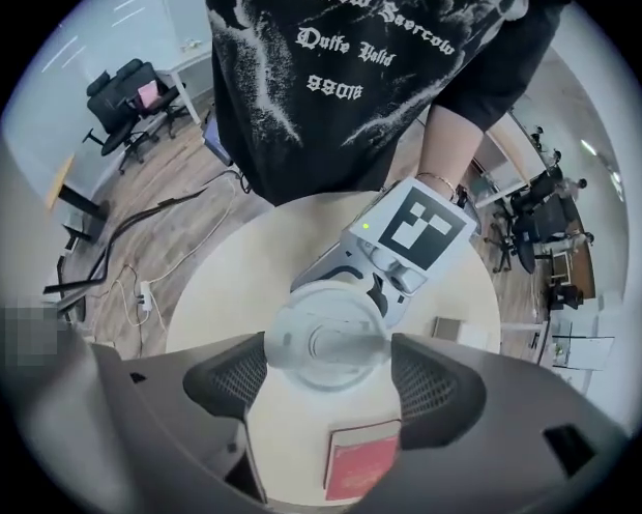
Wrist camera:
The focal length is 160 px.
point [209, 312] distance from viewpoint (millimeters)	262
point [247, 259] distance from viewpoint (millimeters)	292
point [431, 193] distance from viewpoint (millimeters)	96
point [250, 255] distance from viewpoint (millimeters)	294
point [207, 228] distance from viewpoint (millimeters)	1047
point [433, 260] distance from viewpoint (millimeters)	117
